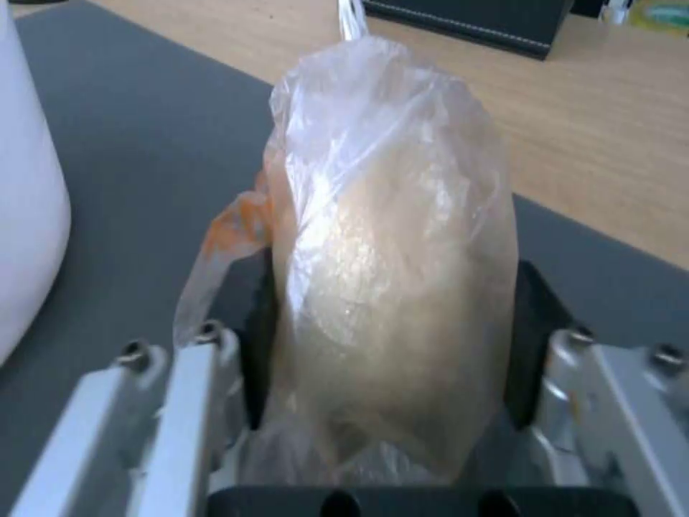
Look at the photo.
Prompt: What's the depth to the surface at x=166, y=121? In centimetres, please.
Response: It's roughly 21.5cm from the lens.

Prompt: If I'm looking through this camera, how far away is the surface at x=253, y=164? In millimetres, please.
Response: Around 190mm.

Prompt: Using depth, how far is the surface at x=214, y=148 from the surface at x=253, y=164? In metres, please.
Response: Around 0.028m, point to point.

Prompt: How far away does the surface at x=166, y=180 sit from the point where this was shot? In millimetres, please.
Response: 182mm, roughly.

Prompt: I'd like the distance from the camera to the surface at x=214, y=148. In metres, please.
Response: Roughly 0.199m.

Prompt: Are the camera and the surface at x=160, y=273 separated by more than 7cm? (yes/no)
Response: yes

